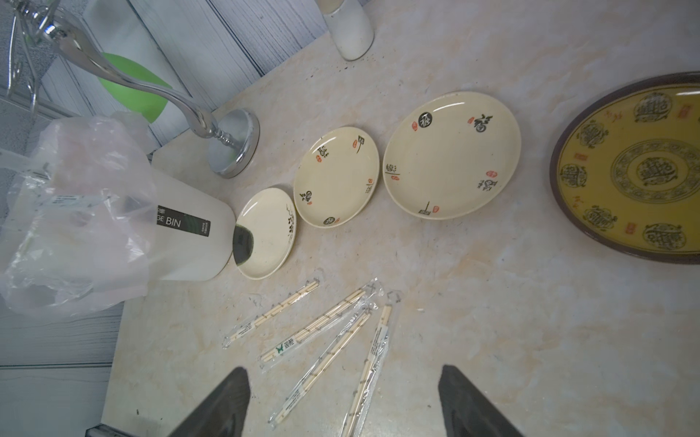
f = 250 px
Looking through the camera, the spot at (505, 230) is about 25.3 cm away.
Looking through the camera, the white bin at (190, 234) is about 38.9 cm away.
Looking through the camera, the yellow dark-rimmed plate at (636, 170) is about 20.9 cm away.
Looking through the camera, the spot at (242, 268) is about 42.3 cm away.
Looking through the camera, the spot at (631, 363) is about 19.2 cm away.
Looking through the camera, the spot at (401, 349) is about 28.0 cm away.
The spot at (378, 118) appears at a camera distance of 36.6 cm.
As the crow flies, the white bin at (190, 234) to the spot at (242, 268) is 9.6 cm.
